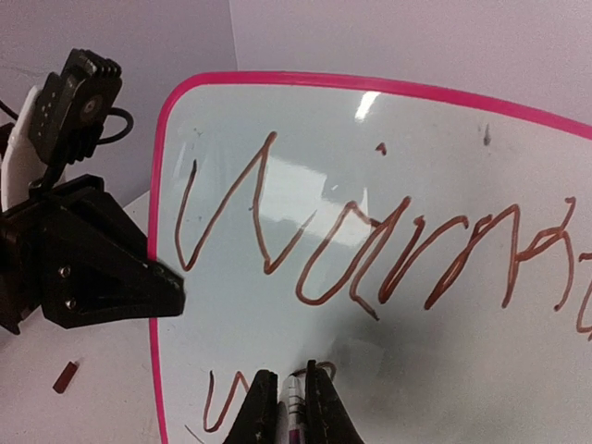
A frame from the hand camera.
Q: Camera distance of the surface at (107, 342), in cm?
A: It's 31.6 centimeters away.
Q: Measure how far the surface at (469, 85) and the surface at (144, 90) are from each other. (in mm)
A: They're about 507 millimeters apart.
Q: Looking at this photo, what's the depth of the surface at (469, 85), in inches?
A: Around 14.2 inches.
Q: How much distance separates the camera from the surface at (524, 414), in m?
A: 0.104 meters or so.
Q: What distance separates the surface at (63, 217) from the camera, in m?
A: 0.131 meters, roughly.
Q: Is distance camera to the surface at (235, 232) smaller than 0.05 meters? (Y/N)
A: N
